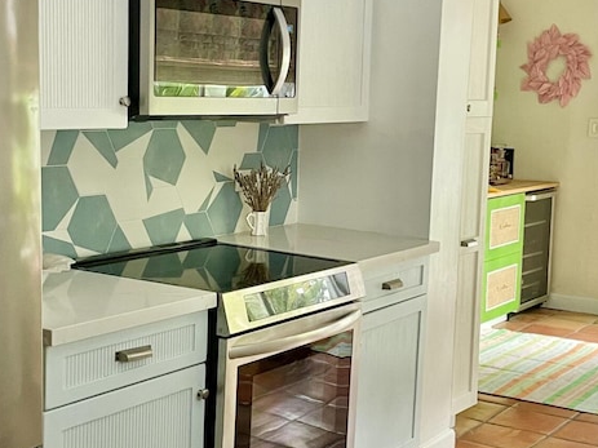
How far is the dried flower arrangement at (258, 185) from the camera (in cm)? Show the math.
Edges: (233, 178), (289, 178)
Physical span ≈ 20.5 cm
Span in the image = 289 - 233 = 56 px
Focal length ≈ 1110 px
Distance from the camera = focal length × physical span / span in the image = 1110 × 20.5 / 56 = 406.3 cm
